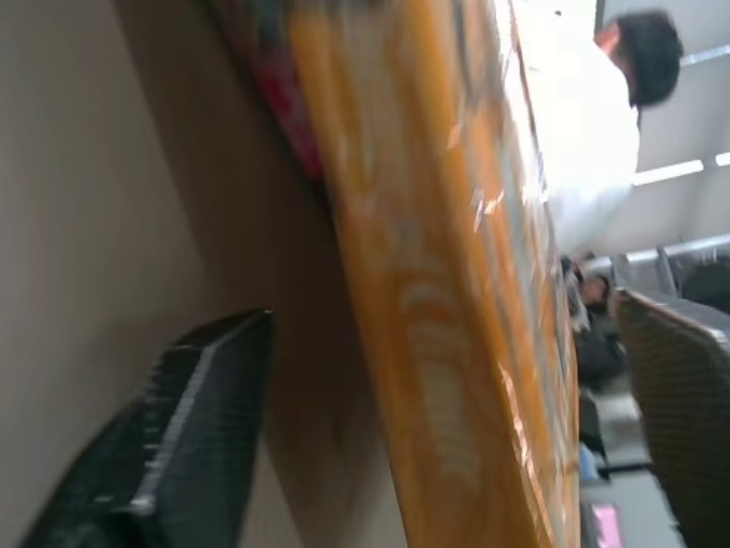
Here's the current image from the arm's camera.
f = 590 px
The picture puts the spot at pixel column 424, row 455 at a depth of 9 cm.
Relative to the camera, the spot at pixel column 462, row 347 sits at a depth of 9 cm.
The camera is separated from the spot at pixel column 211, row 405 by 7 cm.
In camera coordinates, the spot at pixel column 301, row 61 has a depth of 8 cm.
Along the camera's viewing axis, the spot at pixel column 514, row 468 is 9 cm out.
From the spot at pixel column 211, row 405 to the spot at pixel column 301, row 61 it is 5 cm.
